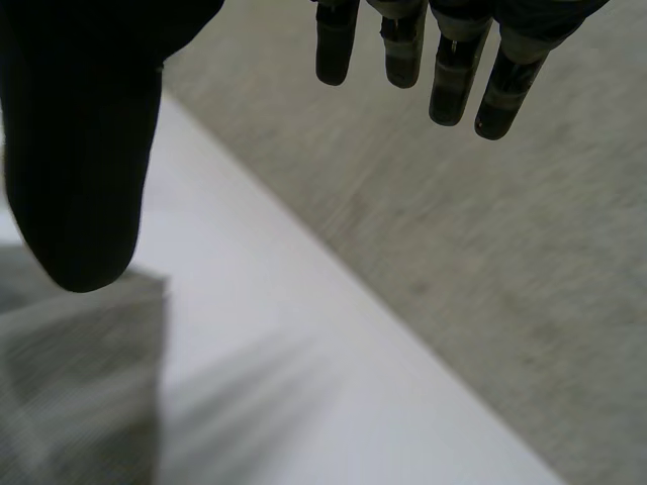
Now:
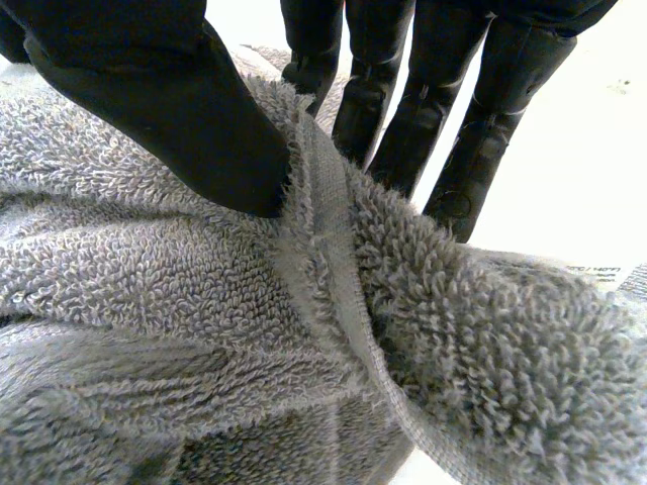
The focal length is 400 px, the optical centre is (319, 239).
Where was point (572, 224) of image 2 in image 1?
[361, 423]
